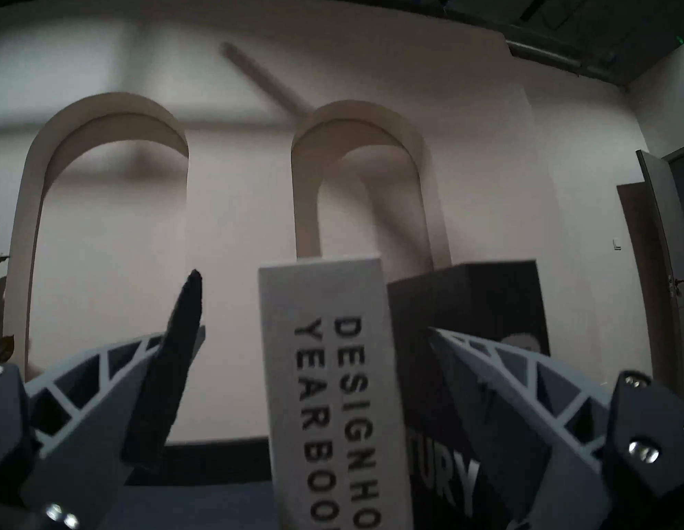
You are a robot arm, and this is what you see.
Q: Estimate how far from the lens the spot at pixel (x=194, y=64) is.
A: Roughly 5.1 feet
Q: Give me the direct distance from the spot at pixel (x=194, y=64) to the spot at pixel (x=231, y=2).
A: Roughly 1.8 feet
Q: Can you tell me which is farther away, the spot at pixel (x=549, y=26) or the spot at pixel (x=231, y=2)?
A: The spot at pixel (x=549, y=26)
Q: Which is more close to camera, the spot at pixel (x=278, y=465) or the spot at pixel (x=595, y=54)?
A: The spot at pixel (x=278, y=465)
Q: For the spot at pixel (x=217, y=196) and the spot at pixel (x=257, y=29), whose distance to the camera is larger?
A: The spot at pixel (x=257, y=29)
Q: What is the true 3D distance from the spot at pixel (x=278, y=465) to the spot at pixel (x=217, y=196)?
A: Roughly 5.0 feet
